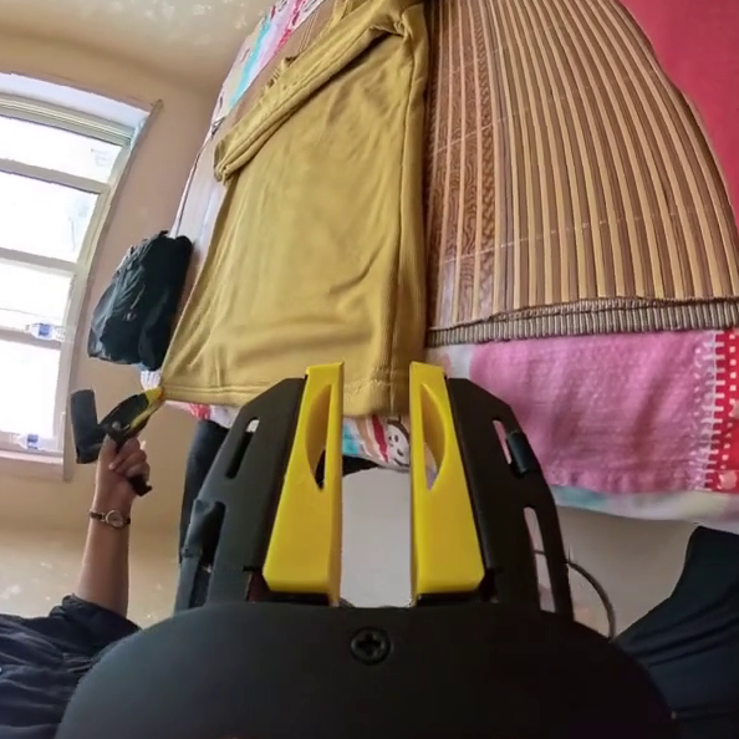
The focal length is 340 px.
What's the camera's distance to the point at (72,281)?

1422 millimeters.

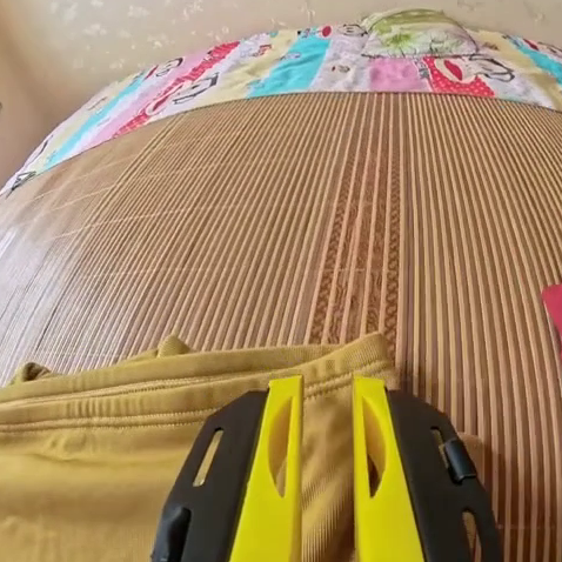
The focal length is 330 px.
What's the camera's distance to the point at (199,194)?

414 millimeters.

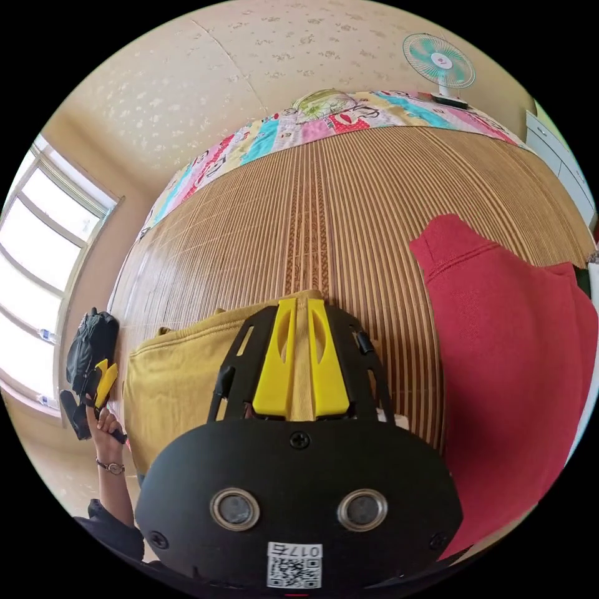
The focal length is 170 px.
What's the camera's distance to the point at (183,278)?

357 millimeters.

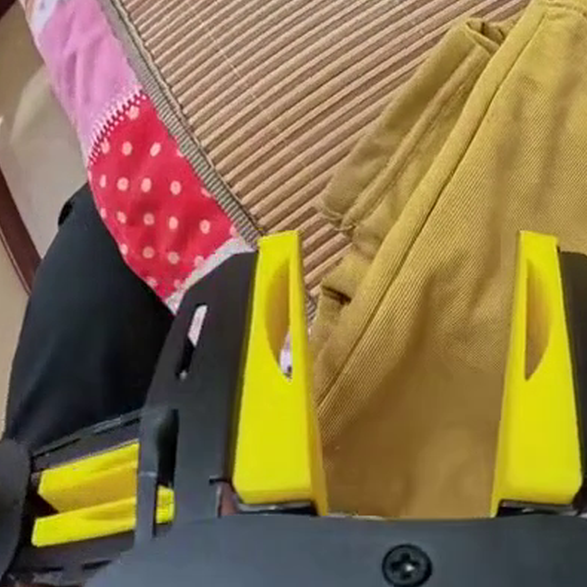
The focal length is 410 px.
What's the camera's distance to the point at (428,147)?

148 millimeters.

